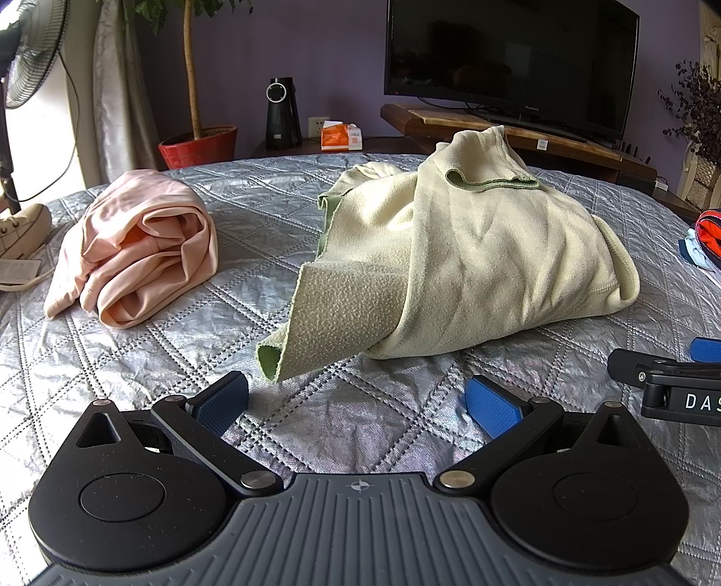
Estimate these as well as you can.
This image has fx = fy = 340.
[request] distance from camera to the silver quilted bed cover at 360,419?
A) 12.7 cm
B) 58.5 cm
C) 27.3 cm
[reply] A) 12.7 cm
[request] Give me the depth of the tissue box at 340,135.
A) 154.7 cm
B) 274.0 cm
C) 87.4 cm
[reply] C) 87.4 cm
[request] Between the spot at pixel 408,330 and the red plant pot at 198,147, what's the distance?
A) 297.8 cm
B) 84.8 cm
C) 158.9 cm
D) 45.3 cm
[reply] B) 84.8 cm
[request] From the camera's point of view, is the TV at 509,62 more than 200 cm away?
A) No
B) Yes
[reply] A) No
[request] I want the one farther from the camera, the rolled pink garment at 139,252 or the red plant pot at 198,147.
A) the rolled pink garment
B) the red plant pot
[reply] B) the red plant pot
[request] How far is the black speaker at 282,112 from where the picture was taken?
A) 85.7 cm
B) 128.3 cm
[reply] A) 85.7 cm
